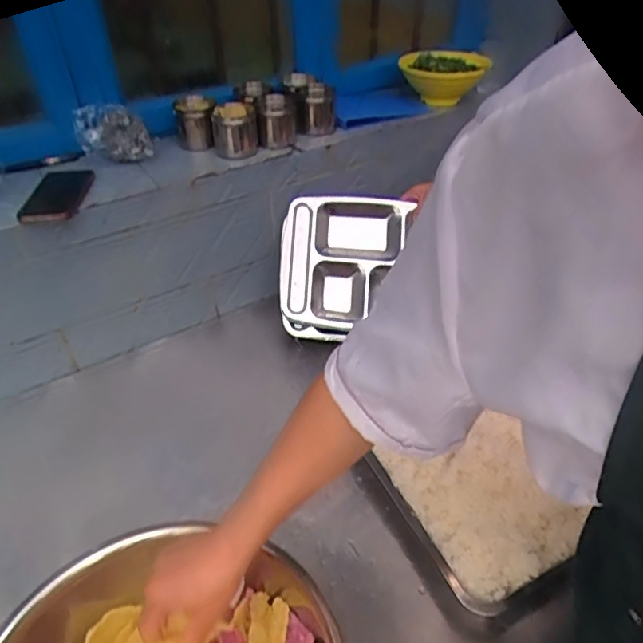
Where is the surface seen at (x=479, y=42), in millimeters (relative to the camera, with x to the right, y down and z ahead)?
(396, -700, 1316)

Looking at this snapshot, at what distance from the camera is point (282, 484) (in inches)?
18.26

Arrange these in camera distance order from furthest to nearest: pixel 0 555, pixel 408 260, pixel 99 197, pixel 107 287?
pixel 107 287 > pixel 99 197 > pixel 0 555 > pixel 408 260

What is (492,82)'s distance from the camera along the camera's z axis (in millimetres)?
1240

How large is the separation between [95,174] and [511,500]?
0.829 meters

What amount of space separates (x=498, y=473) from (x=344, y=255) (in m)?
0.469

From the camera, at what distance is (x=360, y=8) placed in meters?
1.164

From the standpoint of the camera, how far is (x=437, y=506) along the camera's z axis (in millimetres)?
704

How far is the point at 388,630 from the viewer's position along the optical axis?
0.643 metres

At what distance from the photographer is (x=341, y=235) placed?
1274 millimetres

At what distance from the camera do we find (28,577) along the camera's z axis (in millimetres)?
663

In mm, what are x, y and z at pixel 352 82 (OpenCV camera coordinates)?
(65, -504, 1106)

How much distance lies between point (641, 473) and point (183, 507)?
25.52 inches

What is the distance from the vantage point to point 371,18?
121.6 centimetres

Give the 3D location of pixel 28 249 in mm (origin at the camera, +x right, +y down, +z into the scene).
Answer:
(-436, -107, 780)

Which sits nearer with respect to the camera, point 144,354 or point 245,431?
point 245,431

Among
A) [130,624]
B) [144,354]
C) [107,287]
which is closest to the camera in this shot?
[130,624]

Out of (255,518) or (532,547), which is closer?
(255,518)

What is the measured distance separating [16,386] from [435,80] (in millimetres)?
1017

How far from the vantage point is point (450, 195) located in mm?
300

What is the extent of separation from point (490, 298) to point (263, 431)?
631 millimetres

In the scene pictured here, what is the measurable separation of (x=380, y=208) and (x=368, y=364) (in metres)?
0.636
